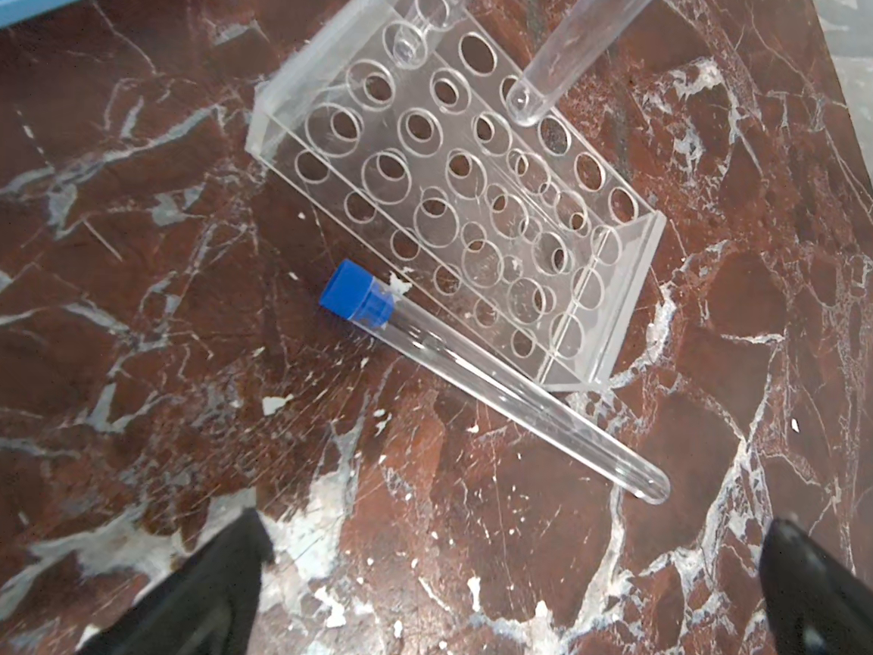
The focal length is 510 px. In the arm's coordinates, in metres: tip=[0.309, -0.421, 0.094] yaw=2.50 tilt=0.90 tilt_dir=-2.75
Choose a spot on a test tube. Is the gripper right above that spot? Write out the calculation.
Test tube: pixel (357, 297)
Where the gripper would land: (364, 498)
Gap right in the picture ≈ -0.010 m
Gap up in the picture ≈ 0.056 m
Picture right, in the arm's axes = (cos(yaw), sin(yaw)) = (cos(2.50), sin(2.50)) = (-0.801, 0.598)
Picture up, in the arm's axes = (-sin(yaw), cos(yaw)) = (-0.598, -0.801)
Move = gap right × picture right + gap up × picture up = -0.010 × (-0.801, 0.598) + 0.056 × (-0.598, -0.801) = (-0.025, -0.051) m
Goal = tip + move = (0.309, -0.421) + (-0.025, -0.051) = (0.284, -0.472) m
Distance to move = √((-0.025)² + (-0.051)²) = 0.057 m
Lined up (within 0.02 m)? 0.057 ≥ 0.02, so no
